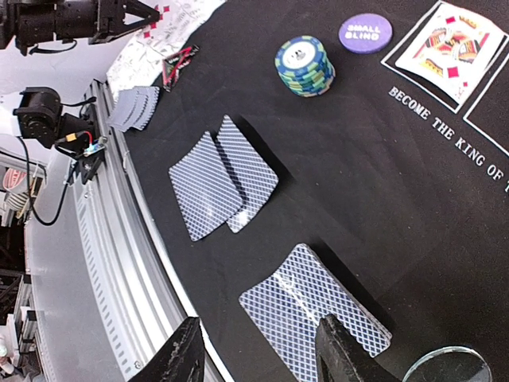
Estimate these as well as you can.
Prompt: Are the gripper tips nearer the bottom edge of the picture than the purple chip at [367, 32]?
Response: yes

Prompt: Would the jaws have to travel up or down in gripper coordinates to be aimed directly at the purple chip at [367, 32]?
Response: up

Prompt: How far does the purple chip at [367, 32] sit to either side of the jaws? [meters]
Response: right 0.093 meters

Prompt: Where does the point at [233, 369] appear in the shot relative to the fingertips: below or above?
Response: below

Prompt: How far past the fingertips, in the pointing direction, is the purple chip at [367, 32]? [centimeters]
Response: roughly 16.4 centimeters

